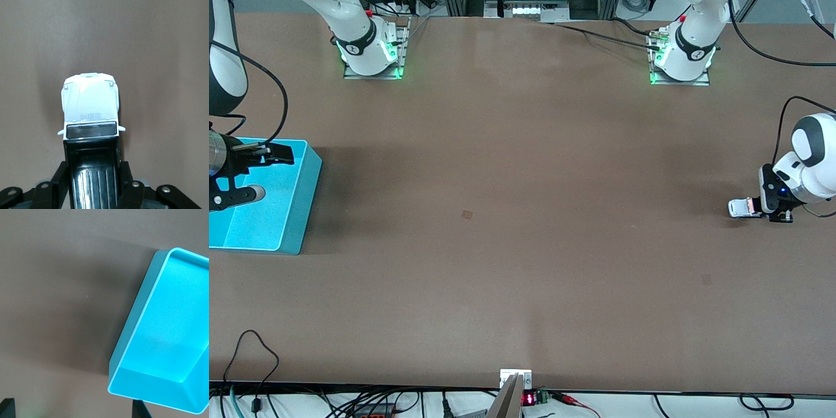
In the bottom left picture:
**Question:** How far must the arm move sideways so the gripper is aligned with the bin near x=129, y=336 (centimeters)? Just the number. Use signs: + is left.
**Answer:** -9.3

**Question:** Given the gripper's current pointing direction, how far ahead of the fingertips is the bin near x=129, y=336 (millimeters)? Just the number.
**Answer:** 239

